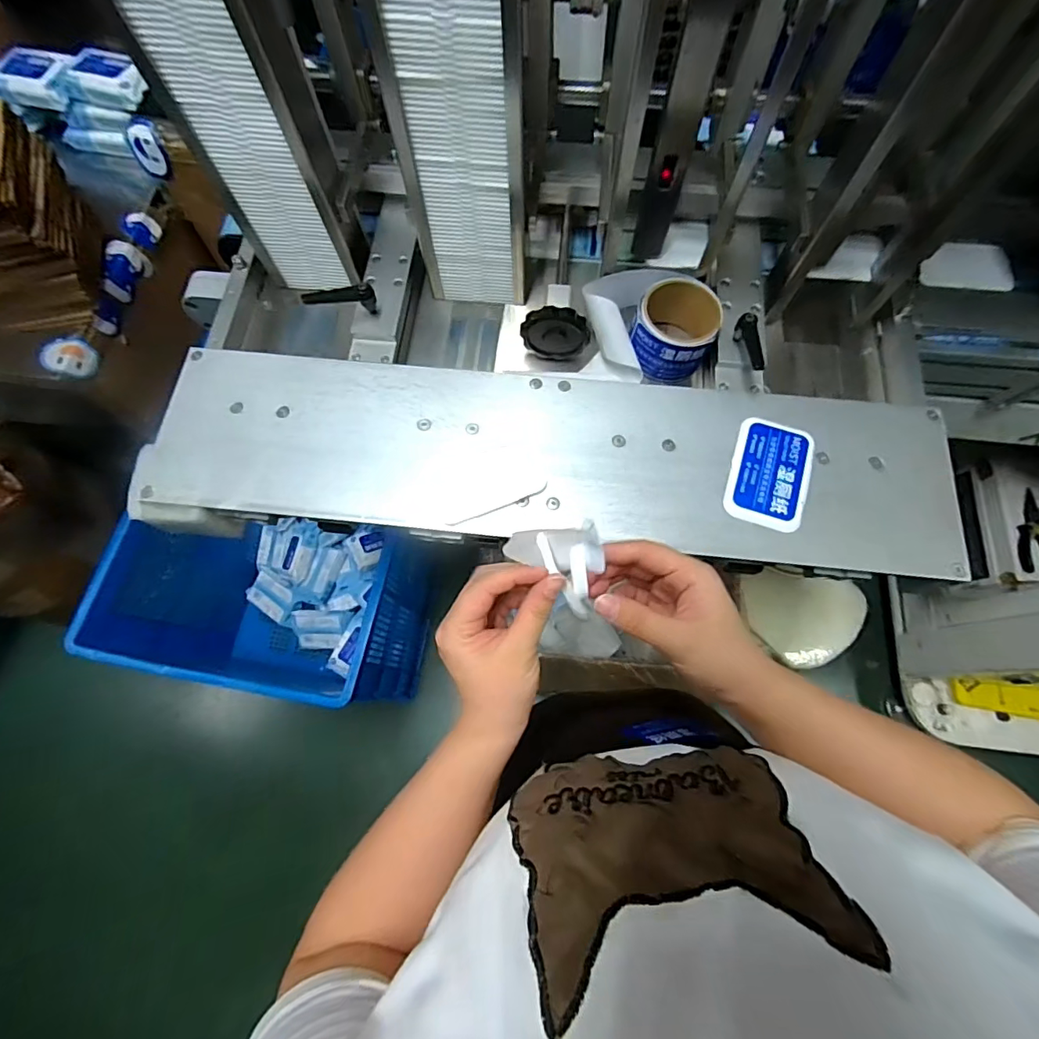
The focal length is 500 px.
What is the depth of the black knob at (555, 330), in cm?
55.0
